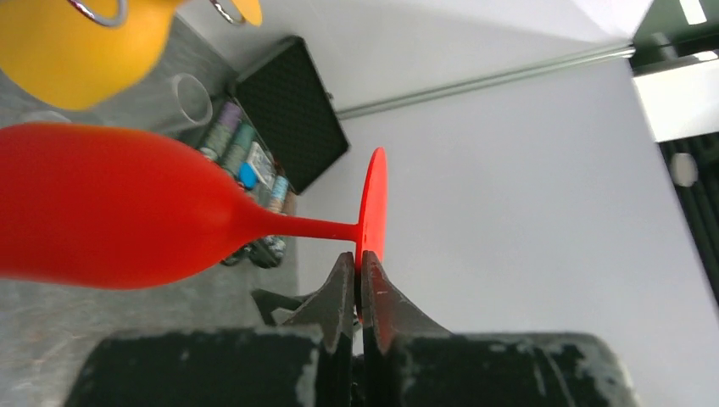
The range from the camera to the spot at [169, 170] is 0.13 metres.
The distance separating the spot at [454, 278] and the spot at [169, 170] is roughly 0.85 metres.
Of the spot at [666, 45] and the spot at [248, 288], the more distant from the viewpoint is the spot at [666, 45].
The spot at [441, 191] sits 0.98 metres from the camera.
The estimated distance from the spot at [666, 45] to the spot at [324, 44] is 1.11 metres.
